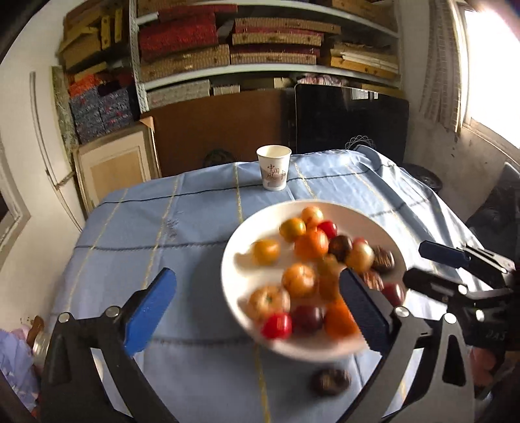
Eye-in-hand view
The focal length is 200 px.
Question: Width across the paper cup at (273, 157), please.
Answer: About 5.8 cm

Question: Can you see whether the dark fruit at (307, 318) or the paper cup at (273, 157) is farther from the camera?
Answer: The paper cup

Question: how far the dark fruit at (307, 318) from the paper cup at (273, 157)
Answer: About 29.4 cm

